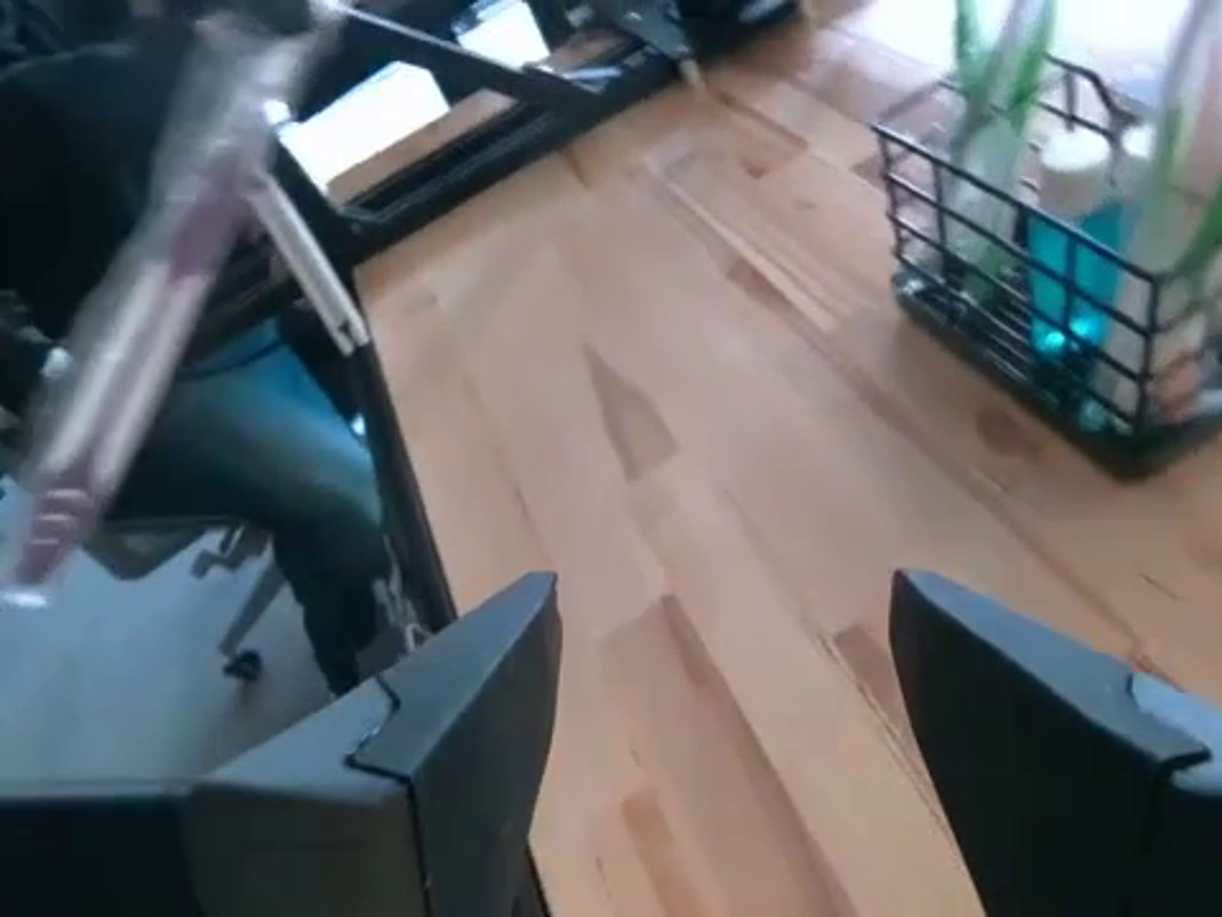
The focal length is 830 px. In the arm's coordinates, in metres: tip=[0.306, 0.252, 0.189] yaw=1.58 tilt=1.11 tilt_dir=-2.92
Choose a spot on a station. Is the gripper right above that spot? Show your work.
Station: at (1116, 255)
Spot straight below the gripper: (951, 911)
Offset right in the image ≈ 0.098 m
Offset up in the image ≈ 0.159 m
Image right, in the arm's axes = (cos(yaw), sin(yaw)) = (cos(1.58), sin(1.58)) = (-0.009, 1.000)
Image up, in the arm's axes = (-sin(yaw), cos(yaw)) = (-1.000, -0.009)
Move = offset right × image right + offset up × image up = 0.098 × (-0.009, 1.000) + 0.159 × (-1.000, -0.009) = (-0.160, 0.097) m
Goal = tip + move = (0.306, 0.252) + (-0.160, 0.097) = (0.146, 0.349) m
Distance to move = √((-0.160)² + 0.097²) = 0.187 m
Lined up (within 0.02 m)? 0.187 ≥ 0.02, so no
